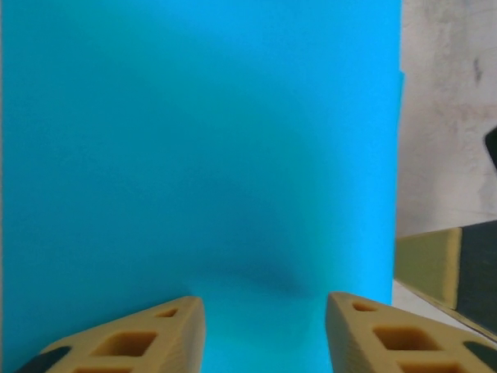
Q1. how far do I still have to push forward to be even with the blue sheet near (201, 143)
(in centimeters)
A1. 1.5 cm

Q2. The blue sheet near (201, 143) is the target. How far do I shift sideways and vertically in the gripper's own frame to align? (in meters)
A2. left 0.017 m, then up 0.045 m

